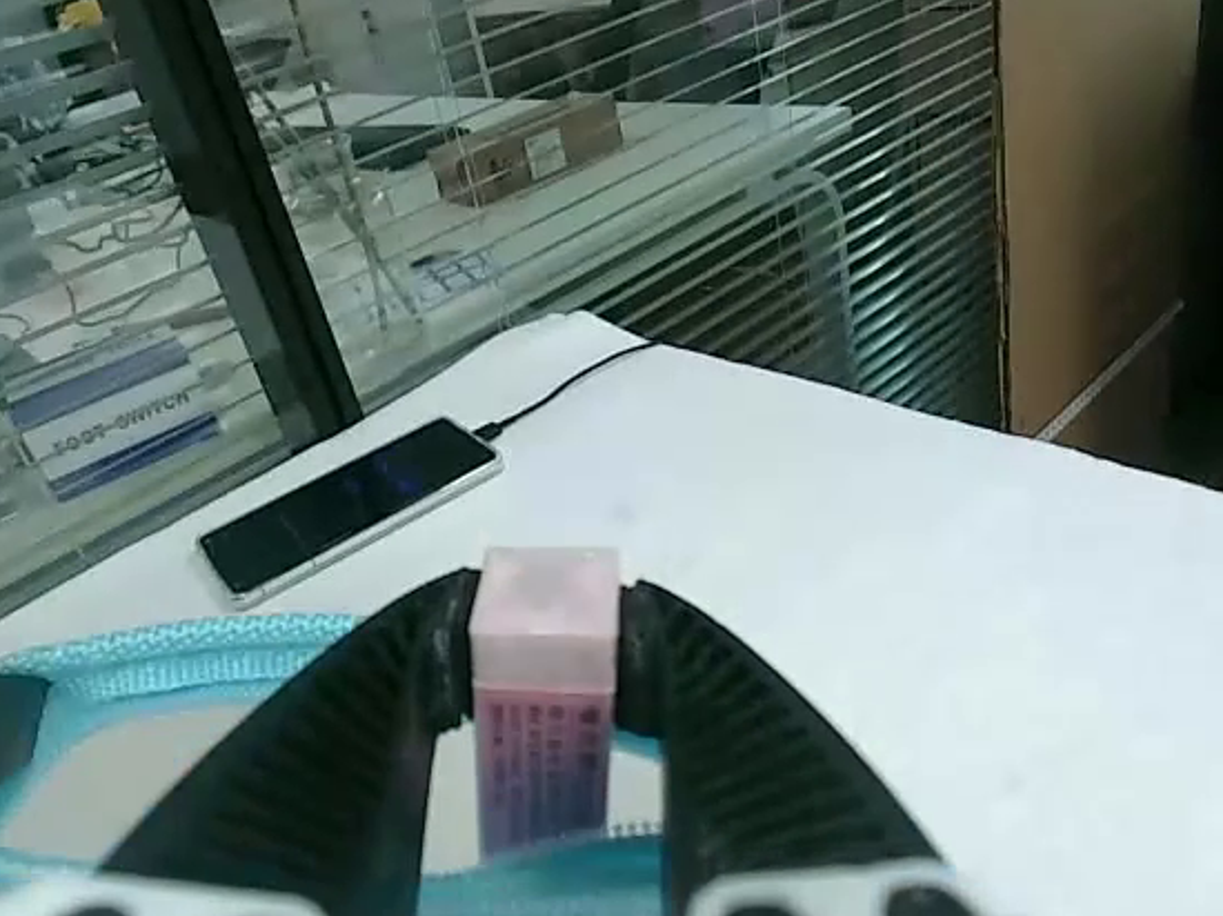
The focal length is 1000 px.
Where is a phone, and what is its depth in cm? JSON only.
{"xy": [374, 494], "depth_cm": 57.2}
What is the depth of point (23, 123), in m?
0.588
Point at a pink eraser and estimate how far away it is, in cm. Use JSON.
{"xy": [548, 601], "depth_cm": 12.7}
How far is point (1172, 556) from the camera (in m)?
0.413
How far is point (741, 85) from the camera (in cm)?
91.3
